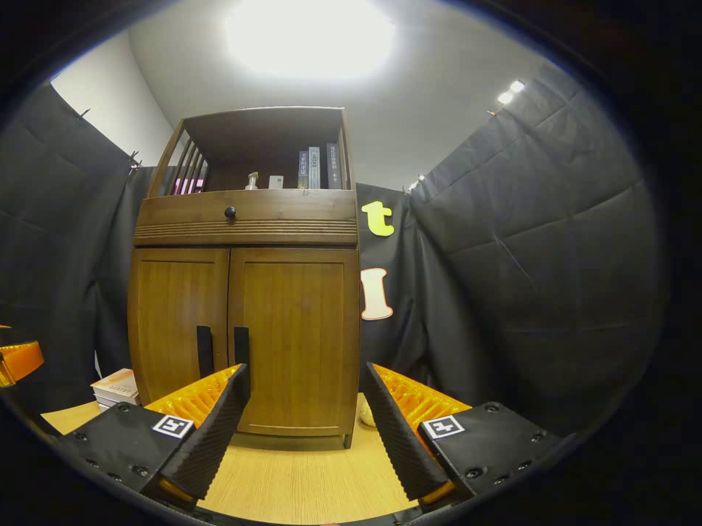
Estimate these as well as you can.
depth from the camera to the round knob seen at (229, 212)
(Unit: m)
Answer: Relative to the camera, the round knob seen at (229, 212) sits at a depth of 0.450 meters.
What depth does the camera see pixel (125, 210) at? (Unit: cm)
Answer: Pixel (125, 210) has a depth from the camera of 78.9 centimeters.
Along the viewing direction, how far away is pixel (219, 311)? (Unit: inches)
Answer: From the viewpoint of this photo, pixel (219, 311) is 16.6 inches away.
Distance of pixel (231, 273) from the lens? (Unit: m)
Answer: Pixel (231, 273) appears at a camera distance of 0.443 meters.
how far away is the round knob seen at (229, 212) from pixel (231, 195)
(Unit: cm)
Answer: Taking depth into account, pixel (231, 195) and the round knob seen at (229, 212) are 6.1 centimeters apart.
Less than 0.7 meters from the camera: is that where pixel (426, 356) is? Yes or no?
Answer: No
